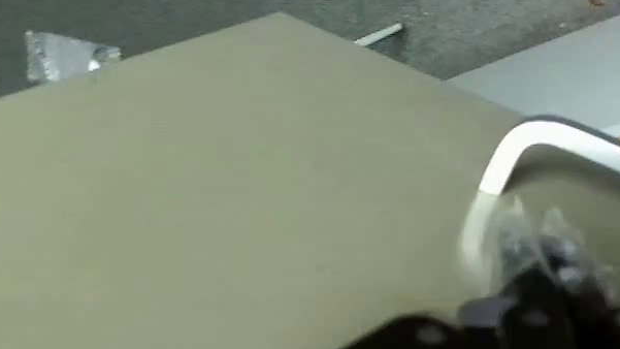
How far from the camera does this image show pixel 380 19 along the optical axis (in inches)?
60.13

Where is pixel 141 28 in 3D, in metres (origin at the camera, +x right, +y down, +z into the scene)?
(-0.371, -0.325, 1.768)

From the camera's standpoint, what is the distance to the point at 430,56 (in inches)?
59.27

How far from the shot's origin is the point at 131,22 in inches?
69.91

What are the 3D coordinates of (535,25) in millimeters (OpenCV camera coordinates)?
(426, -281, 1407)

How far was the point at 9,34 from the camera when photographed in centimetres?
193.5

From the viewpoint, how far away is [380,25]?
153.1 cm

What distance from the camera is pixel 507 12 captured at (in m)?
1.421

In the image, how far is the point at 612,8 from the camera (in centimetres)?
134.5

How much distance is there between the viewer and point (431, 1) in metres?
1.473

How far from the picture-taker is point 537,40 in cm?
141.2

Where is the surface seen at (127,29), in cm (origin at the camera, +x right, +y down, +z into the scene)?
(-40.7, -32.5, 178.5)
